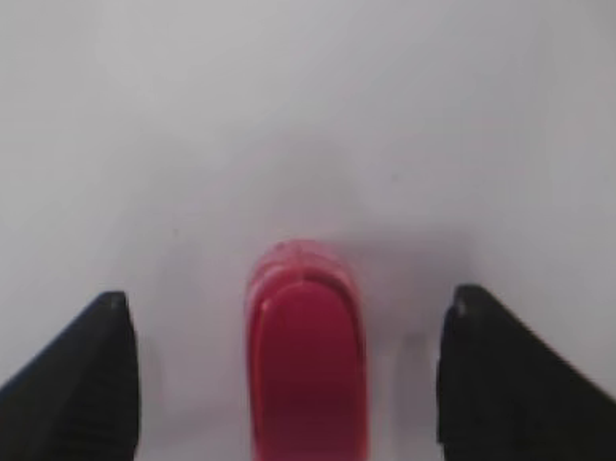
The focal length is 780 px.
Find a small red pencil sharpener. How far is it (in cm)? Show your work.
Position in the image: (306, 328)
Edge pixels: (249, 362), (365, 355)
Size in pixels = sqrt((365 - 249)^2 + (362 - 355)^2) = 116 px
Real size ≈ 1.9 cm
Depth = focal length * real size / size in pixels = 780 * 1.9 / 116 = 12.8 cm
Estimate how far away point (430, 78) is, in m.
0.165
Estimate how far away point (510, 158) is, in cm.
16.4
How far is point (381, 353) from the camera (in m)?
0.160
